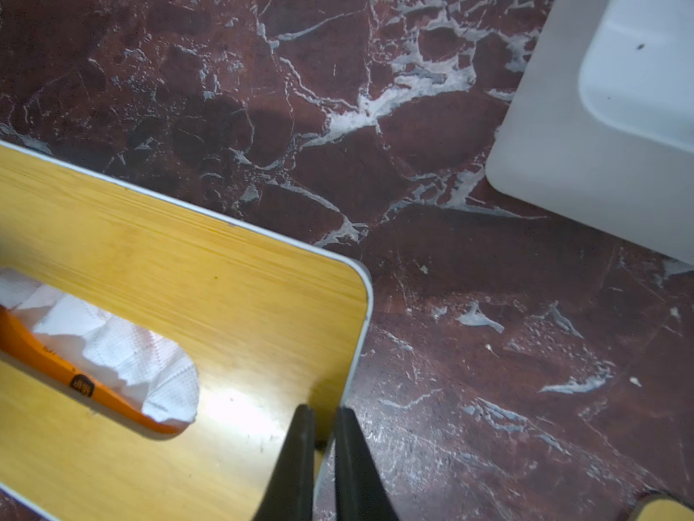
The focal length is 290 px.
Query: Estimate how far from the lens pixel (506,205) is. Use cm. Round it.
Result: About 18 cm.
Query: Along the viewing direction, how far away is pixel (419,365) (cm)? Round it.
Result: About 19 cm.
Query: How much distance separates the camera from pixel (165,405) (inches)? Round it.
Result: About 4 in.
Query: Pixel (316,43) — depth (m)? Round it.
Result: About 0.19 m.
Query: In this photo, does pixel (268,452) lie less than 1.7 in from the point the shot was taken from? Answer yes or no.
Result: No.
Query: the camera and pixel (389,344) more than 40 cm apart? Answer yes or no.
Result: No.
